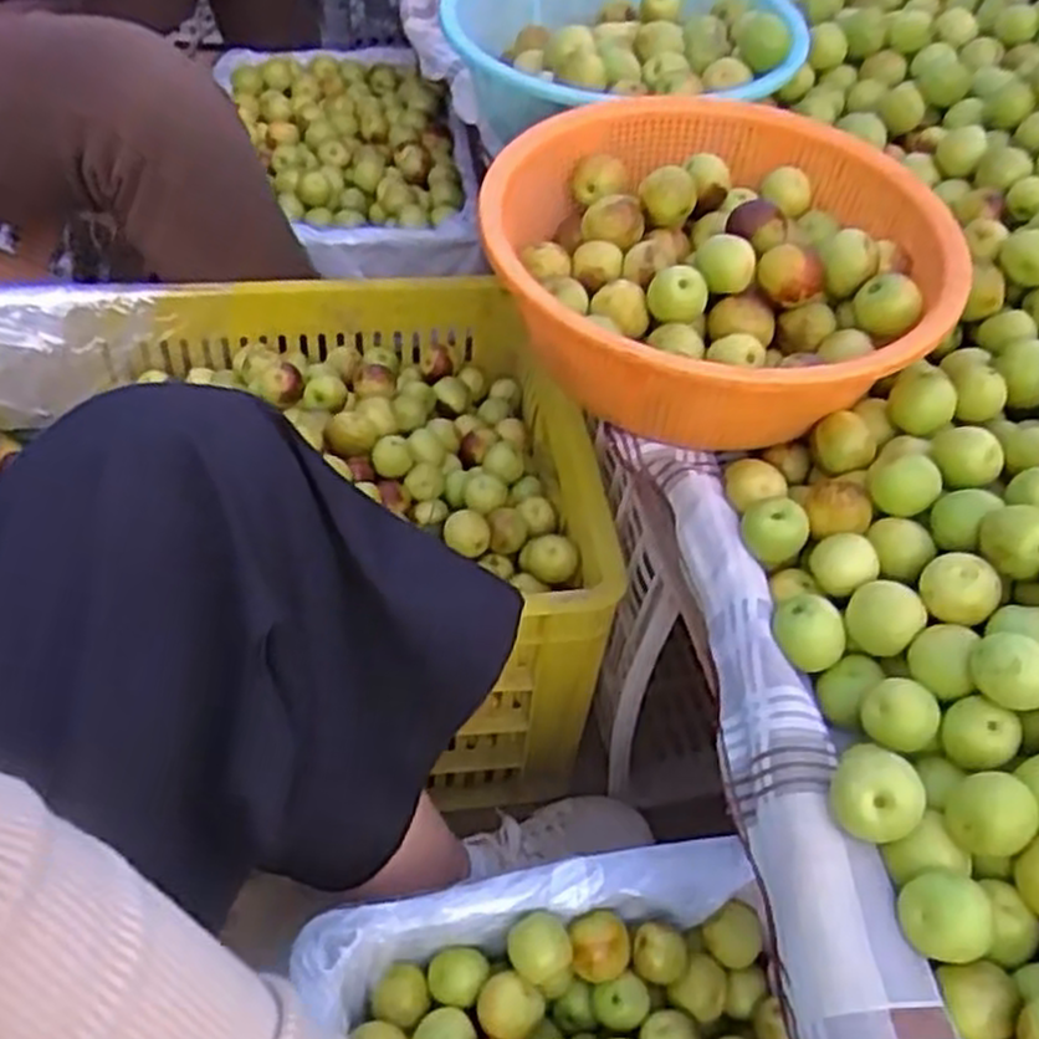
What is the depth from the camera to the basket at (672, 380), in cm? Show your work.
Opposite edges: (491, 266), (973, 269)
Physical span across the view ≈ 28.0 cm
Span in pixels = √((973 − 491)² + (269 − 266)²) = 482 px
Focal length ≈ 980 px
Depth = focal length × physical span / span in pixels = 980 × 28.0 / 482 = 56.9 cm
